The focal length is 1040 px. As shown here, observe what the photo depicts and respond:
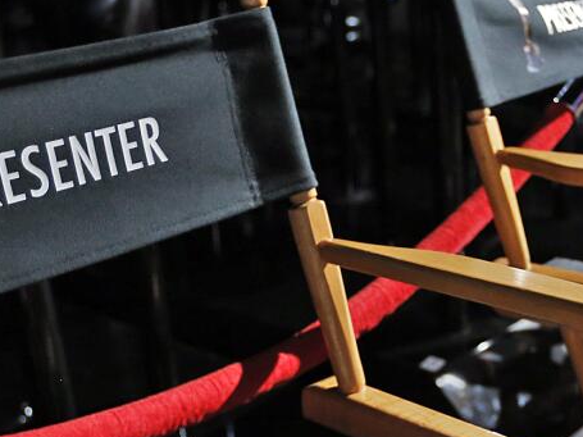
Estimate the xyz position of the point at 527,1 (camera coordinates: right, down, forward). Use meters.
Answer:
(0.31, -0.29, 1.38)

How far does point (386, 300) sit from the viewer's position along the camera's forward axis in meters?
1.24

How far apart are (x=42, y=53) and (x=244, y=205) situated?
25cm

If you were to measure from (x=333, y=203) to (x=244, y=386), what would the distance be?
67.3 inches

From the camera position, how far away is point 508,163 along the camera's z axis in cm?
128

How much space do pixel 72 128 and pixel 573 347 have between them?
583 millimetres

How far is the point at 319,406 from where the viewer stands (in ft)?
3.57

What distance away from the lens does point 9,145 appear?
3.14ft

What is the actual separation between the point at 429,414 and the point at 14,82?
0.49 meters

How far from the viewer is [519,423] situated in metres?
2.08

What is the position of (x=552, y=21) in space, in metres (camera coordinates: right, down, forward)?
(0.35, -0.27, 1.41)

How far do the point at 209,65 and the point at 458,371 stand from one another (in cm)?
124

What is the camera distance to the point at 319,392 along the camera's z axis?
109cm

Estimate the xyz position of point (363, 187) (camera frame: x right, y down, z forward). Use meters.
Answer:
(0.21, -0.09, 3.04)

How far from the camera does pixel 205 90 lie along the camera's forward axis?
1064 millimetres

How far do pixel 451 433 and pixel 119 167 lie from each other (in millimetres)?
400

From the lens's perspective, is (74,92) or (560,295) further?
(74,92)

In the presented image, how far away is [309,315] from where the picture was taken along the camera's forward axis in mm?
2359

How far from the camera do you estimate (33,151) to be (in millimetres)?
966
